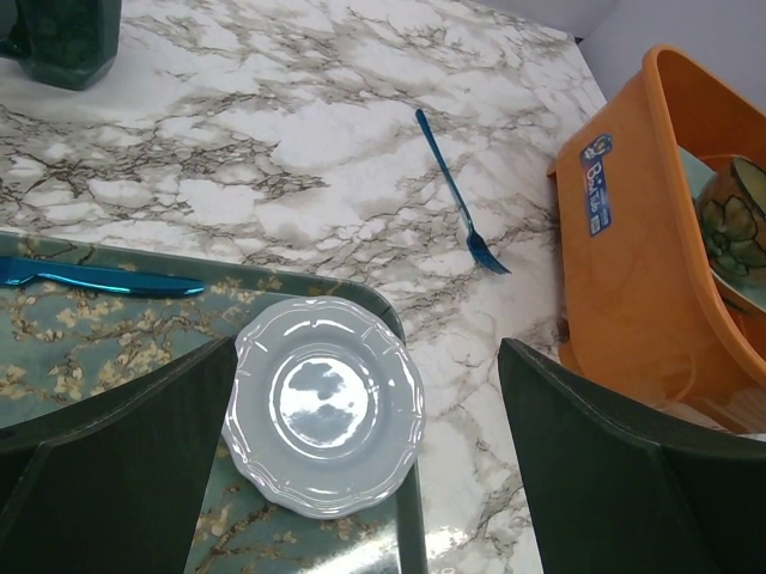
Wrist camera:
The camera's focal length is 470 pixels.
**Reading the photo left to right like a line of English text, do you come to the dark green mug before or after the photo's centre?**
Before

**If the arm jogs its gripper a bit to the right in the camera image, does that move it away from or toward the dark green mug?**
Away from

